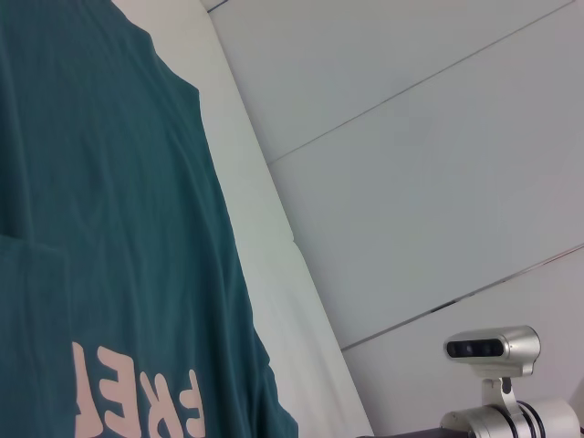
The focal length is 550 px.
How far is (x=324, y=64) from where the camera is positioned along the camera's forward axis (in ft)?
3.517

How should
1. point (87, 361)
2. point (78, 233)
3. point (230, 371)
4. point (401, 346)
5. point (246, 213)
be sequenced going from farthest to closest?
point (401, 346), point (246, 213), point (230, 371), point (78, 233), point (87, 361)

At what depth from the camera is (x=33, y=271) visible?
0.275 meters

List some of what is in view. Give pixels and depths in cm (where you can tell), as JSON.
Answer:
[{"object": "shirt", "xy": [110, 229], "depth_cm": 40.2}, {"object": "stand", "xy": [493, 350]}]

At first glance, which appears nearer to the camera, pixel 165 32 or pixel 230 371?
pixel 230 371

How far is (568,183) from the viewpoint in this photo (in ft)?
2.816

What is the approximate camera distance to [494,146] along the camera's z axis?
91.3cm

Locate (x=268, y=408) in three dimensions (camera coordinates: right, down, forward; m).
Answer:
(-0.015, 0.156, 0.468)

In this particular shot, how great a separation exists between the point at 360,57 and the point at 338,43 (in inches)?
2.24

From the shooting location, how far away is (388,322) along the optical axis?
2.983 ft

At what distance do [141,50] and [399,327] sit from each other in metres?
0.568

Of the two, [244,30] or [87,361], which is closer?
[87,361]

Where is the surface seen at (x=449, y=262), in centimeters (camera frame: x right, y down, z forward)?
(26.2, 6.4, 89.7)

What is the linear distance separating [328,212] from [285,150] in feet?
0.513

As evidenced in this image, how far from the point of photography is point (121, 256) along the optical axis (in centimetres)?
39.9

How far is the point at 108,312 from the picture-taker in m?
0.352

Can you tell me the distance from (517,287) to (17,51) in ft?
2.425

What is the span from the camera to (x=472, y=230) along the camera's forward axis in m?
0.895
